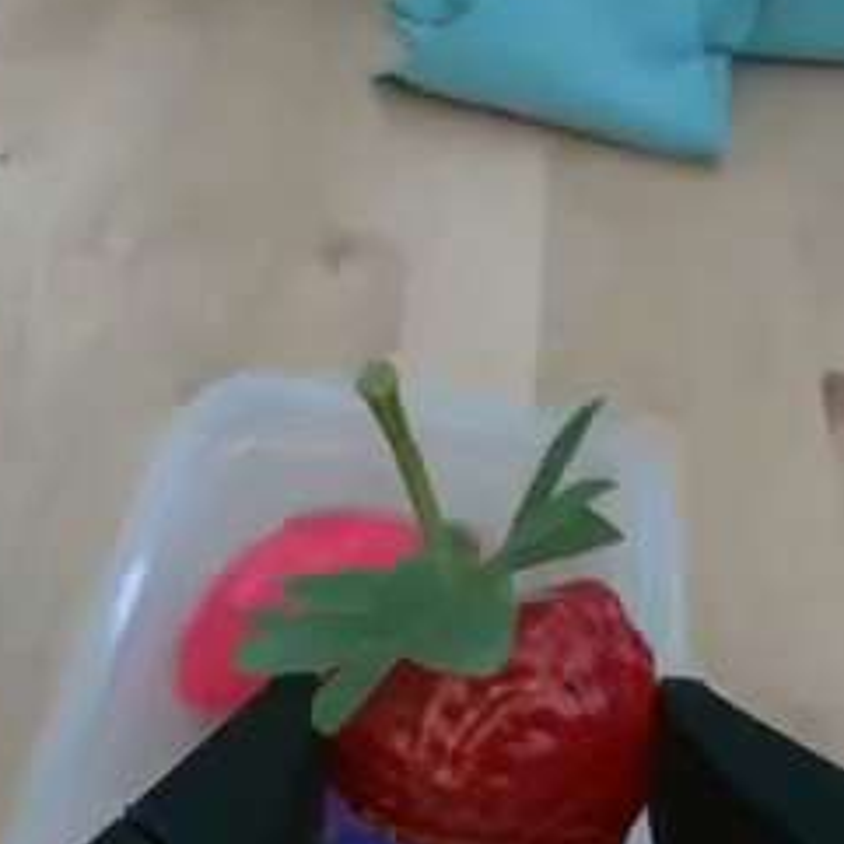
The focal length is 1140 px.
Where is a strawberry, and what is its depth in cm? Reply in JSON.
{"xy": [485, 691], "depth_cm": 9.4}
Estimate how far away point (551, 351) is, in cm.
37.1
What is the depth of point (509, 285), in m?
0.391
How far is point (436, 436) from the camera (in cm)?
34.4
